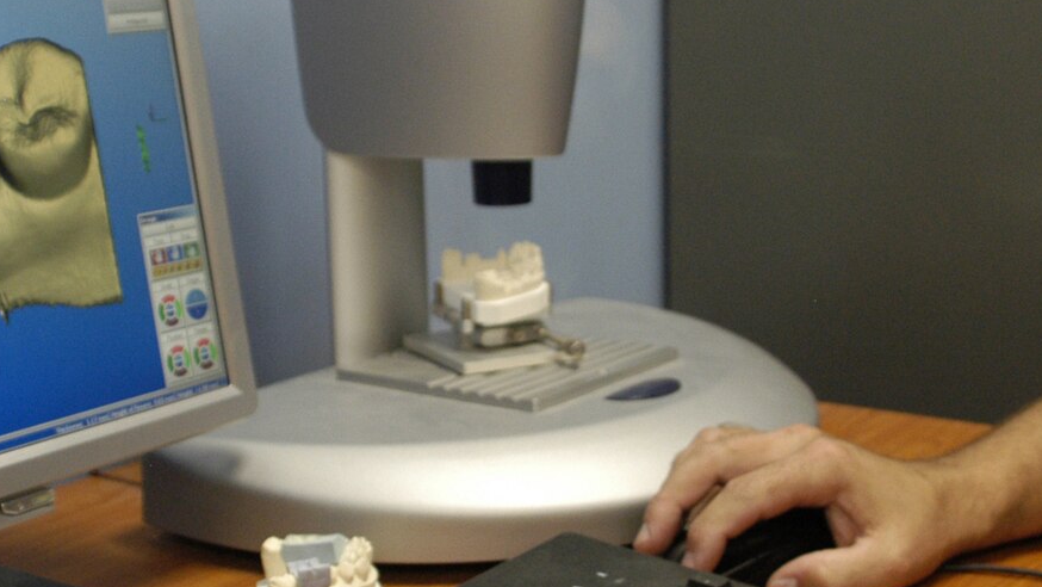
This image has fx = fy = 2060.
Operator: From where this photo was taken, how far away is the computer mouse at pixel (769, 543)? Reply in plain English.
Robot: In camera coordinates, the computer mouse at pixel (769, 543) has a depth of 99.7 centimetres.
